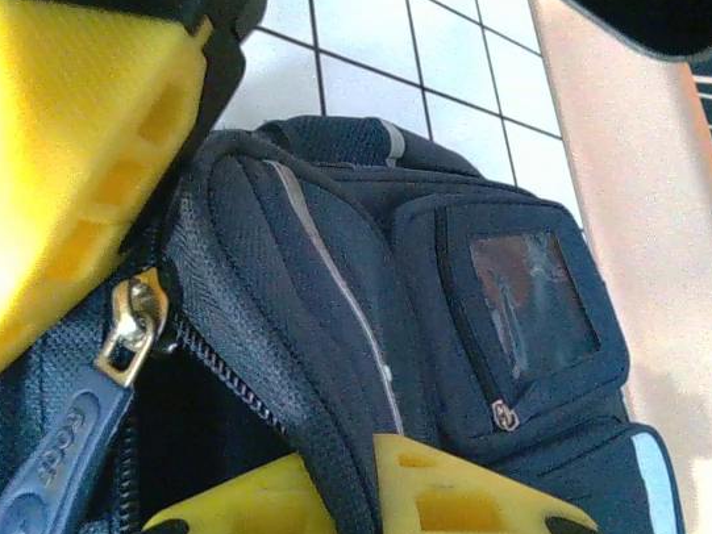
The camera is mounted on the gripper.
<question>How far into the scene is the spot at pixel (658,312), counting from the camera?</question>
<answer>19.3in.</answer>
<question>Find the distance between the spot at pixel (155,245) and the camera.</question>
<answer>3.5in.</answer>
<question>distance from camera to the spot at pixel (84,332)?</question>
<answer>3.8in.</answer>
